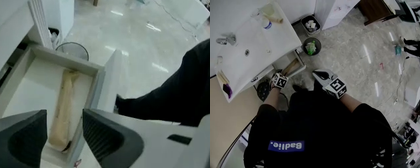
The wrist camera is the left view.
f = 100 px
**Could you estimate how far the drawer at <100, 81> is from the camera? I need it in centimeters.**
Depth: 24.7 centimeters.

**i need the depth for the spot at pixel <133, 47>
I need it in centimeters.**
Estimated at 120.6 centimeters.

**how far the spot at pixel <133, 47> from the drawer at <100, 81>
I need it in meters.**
Estimated: 1.107 meters.

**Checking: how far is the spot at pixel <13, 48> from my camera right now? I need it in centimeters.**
Close to 13.3 centimeters.

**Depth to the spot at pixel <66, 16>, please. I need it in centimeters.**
Maybe 73.0 centimeters.

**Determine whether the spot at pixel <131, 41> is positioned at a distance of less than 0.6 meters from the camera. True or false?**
False

